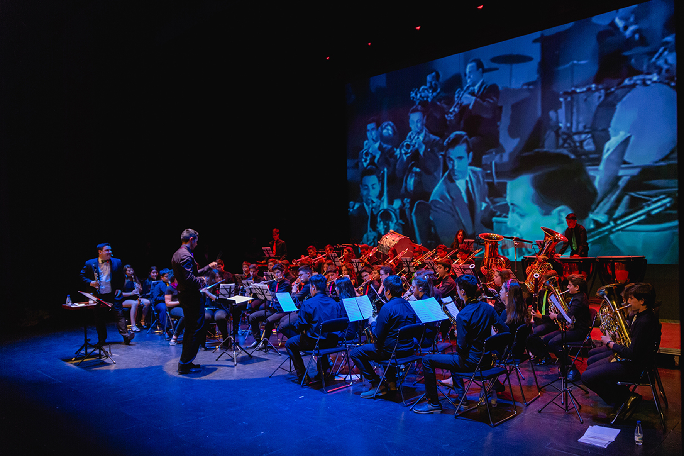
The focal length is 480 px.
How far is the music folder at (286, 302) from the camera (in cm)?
655.1
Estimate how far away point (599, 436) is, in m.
4.28
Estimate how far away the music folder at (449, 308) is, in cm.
558.2
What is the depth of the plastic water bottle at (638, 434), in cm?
411.7
